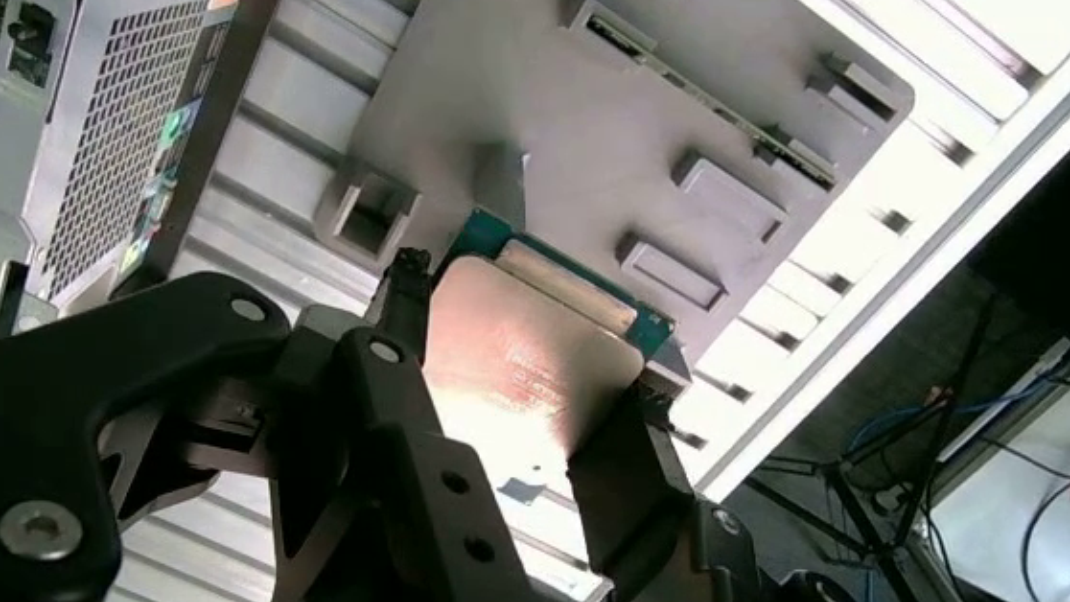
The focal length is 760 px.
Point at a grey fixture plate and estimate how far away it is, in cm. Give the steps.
Location: (488, 69)
Edges: (413, 20), (814, 221)
Size in pixels = sqrt((814 - 413)**2 + (221 - 20)**2) = 449 px
Physical size ~ 21.5 cm
Distance from the camera = focal length * physical size / size in pixels = 760 * 21.5 / 449 = 36.4 cm
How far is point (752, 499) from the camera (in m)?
1.53
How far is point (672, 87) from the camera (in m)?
0.35
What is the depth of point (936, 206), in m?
0.38
